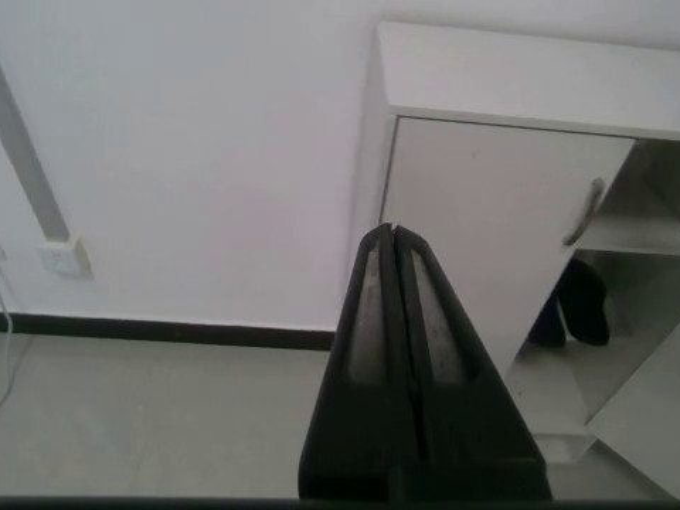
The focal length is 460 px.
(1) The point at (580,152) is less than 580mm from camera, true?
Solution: Yep
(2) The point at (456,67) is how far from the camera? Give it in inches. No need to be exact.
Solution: 19in
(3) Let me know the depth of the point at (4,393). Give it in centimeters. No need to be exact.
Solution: 96cm
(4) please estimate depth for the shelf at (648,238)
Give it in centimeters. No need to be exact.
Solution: 62cm
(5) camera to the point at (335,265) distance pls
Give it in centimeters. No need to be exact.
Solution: 90cm
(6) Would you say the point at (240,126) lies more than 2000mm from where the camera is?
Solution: Nope
